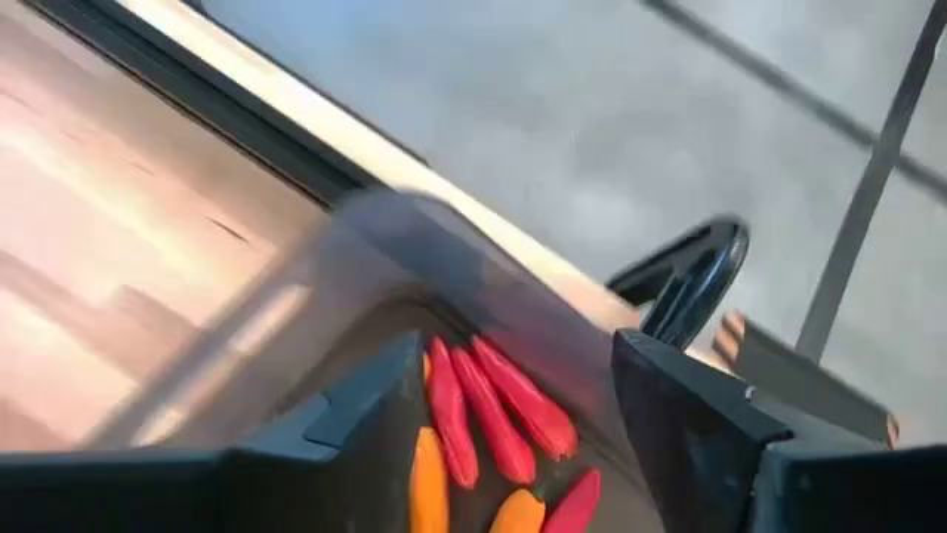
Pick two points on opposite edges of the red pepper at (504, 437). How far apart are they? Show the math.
Actual span ~ 5.3 cm
Endpoints: (468, 354), (525, 483)
Span in the image = sqrt((525 - 468)**2 + (483 - 354)**2) = 141 px
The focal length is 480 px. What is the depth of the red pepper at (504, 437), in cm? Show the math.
Depth = focal length * actual span / span in the image = 480 * 5.3 / 141 = 18.0 cm
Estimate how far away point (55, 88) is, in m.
0.208
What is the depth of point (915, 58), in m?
1.605
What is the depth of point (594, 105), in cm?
132.7
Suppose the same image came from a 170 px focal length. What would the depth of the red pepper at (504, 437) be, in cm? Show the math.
Depth = focal length * actual span / span in the image = 170 * 5.3 / 141 = 6.4 cm
